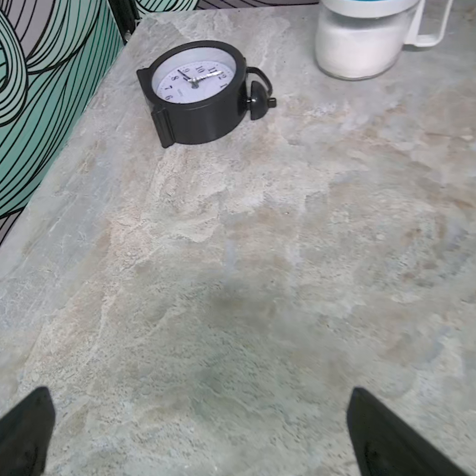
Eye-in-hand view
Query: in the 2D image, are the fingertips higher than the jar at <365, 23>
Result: no
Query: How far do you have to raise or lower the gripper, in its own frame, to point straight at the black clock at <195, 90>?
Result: 2.4 inches up
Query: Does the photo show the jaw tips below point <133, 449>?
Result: no
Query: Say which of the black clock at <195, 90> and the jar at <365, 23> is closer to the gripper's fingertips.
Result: the black clock
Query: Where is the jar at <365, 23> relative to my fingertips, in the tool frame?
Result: 6.0 inches right, 4.5 inches up, 10.1 inches forward
